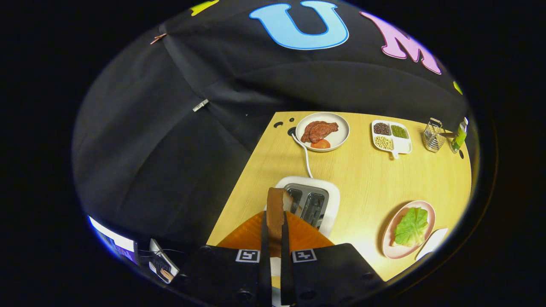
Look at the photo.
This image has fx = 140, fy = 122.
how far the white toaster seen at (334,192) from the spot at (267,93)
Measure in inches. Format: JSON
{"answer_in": 24.4}
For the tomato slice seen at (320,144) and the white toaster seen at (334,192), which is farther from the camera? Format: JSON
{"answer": "tomato slice"}
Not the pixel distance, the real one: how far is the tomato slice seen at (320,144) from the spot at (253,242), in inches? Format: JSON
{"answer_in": 17.6}
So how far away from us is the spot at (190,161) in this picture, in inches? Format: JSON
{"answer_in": 24.5}
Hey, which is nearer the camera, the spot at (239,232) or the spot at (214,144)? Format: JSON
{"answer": "spot at (239,232)"}
